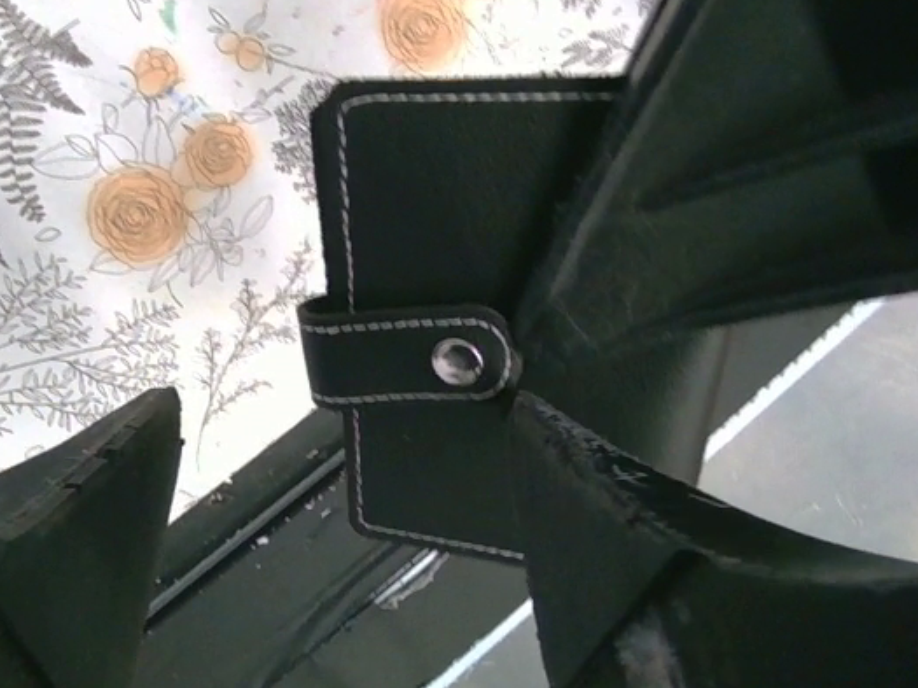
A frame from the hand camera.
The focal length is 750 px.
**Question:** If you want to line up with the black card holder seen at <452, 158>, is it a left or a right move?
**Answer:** Easy: right.

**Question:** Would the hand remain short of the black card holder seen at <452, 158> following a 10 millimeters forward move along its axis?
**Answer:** yes

